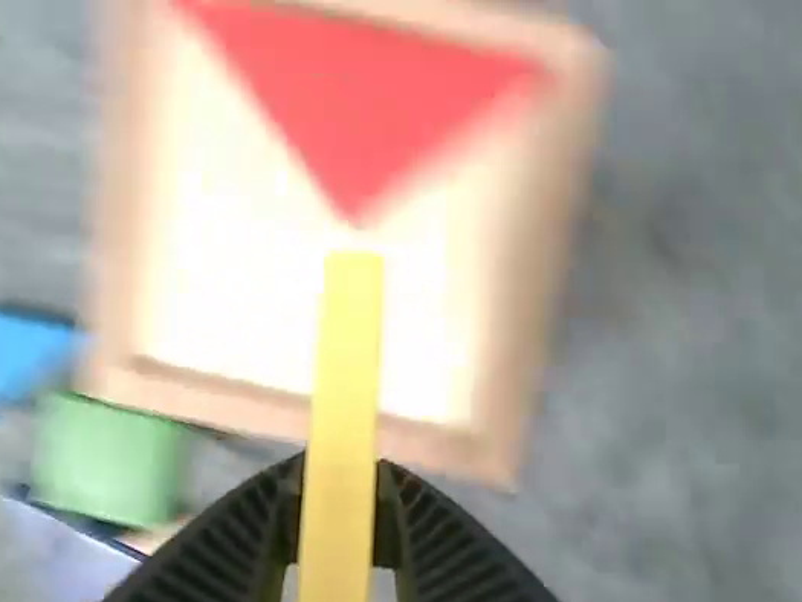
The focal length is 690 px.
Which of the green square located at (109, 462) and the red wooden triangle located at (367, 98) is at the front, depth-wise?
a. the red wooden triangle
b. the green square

a.

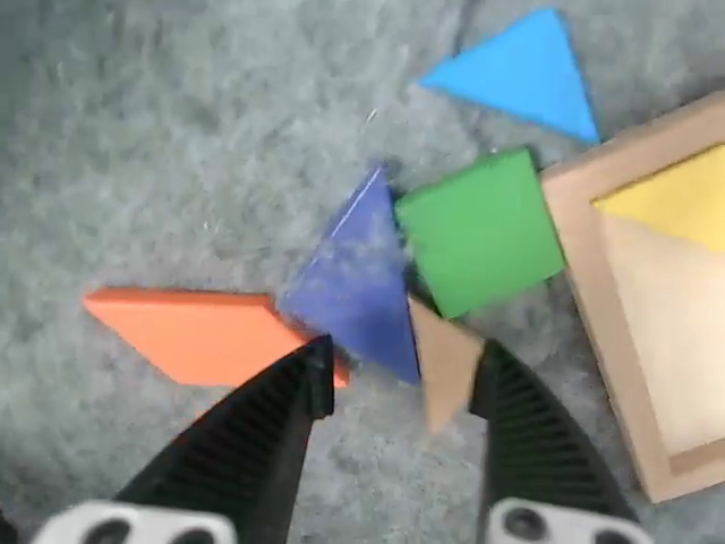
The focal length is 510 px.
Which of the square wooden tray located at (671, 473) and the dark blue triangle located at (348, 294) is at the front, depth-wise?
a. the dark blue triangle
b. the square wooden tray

a.

